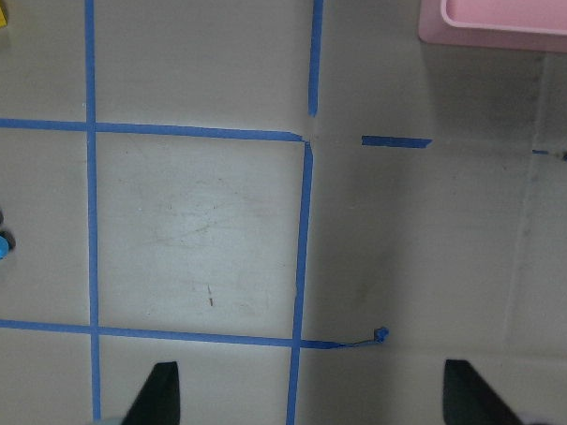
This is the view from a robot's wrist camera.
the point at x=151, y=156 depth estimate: 0.478 m
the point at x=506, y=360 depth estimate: 0.508 m
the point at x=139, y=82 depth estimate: 0.465 m
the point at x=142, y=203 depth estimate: 0.488 m
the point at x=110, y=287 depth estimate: 0.506 m
